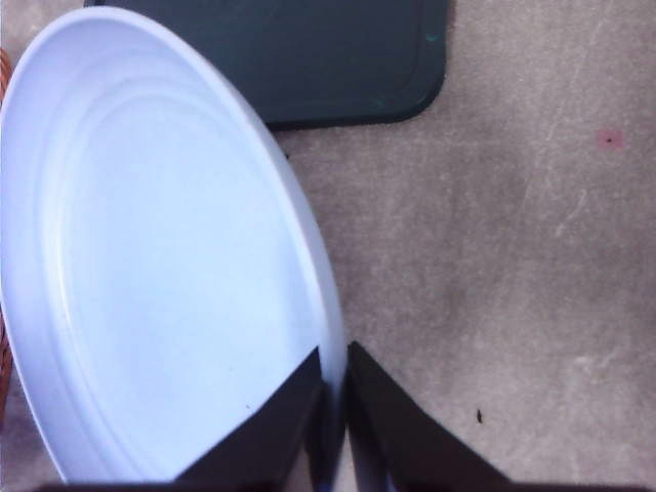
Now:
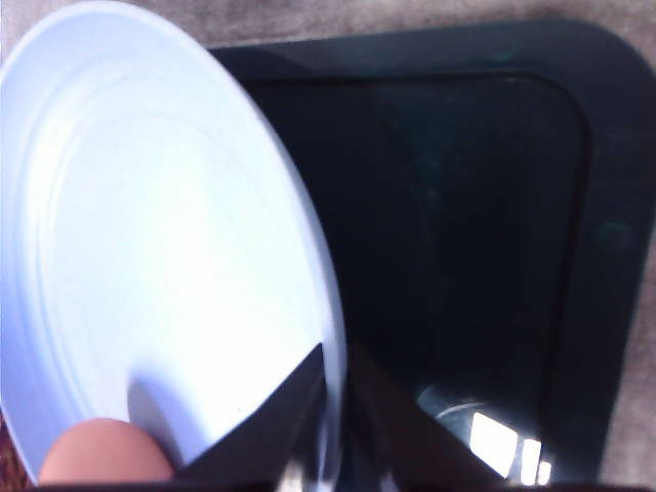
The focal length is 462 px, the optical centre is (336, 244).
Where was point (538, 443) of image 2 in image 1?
out of view
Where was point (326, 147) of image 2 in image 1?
out of view
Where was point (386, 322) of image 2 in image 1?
out of view
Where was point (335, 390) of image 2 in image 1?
moved
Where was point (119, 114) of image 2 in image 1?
out of view
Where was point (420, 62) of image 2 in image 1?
out of view
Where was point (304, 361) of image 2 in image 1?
on the gripper
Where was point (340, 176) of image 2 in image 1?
out of view
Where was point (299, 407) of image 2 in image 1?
on the gripper
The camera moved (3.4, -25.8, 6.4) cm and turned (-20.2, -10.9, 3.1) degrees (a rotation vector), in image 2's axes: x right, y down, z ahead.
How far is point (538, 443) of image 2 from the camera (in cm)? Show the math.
Match in image 1: out of view, so can't triangulate
Depth by eye ≈ 10.6 cm
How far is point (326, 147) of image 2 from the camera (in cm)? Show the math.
Match in image 1: out of view, so can't triangulate
Depth by eye ≈ 12.4 cm
